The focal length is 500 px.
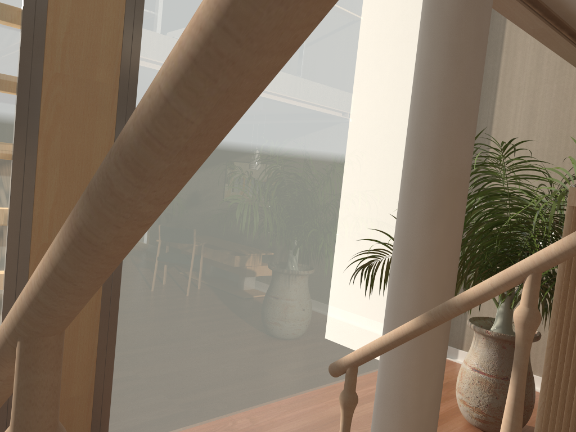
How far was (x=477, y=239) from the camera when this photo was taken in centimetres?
325

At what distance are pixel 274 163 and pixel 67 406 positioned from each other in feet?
6.06

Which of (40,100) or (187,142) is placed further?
(40,100)

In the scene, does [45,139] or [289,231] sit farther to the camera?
[289,231]

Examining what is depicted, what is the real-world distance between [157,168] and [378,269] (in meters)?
4.15

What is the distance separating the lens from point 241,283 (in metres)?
3.24

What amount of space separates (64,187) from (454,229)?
6.01 feet

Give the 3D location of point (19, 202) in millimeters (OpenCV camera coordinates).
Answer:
(-1223, -60, 2276)

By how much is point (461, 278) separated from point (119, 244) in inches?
129

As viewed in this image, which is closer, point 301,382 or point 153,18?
point 153,18

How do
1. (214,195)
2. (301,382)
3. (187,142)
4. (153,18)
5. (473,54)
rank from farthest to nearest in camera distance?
1. (301,382)
2. (214,195)
3. (153,18)
4. (473,54)
5. (187,142)

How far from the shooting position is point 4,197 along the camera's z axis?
2.23m

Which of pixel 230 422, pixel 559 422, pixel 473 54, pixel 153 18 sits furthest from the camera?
pixel 230 422

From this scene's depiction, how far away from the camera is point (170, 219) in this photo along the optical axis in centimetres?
283

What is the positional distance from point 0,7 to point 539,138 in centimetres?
415

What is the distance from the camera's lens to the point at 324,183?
12.1ft

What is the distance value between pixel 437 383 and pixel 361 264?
259 cm

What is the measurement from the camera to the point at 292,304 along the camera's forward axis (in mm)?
3596

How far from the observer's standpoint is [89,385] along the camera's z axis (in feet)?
8.55

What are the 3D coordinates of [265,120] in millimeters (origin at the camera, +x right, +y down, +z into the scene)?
(-143, -619, 3219)

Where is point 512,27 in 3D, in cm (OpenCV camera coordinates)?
(208, -175, 462)

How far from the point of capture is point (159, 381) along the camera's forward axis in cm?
291

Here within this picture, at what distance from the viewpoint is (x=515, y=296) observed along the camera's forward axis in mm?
3271
